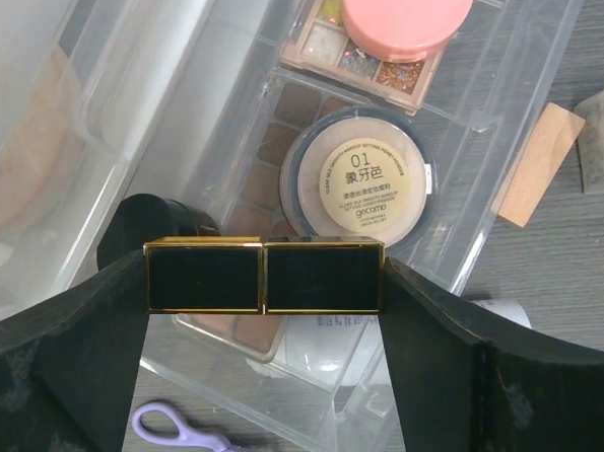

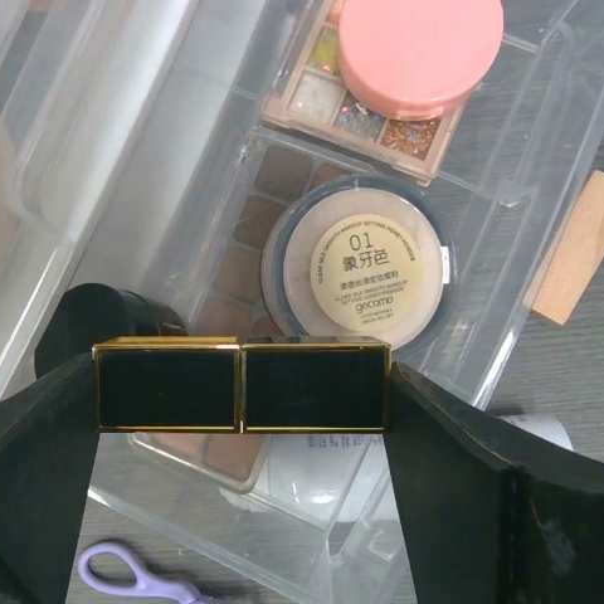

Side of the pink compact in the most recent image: right.
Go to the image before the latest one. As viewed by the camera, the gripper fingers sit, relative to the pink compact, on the left.
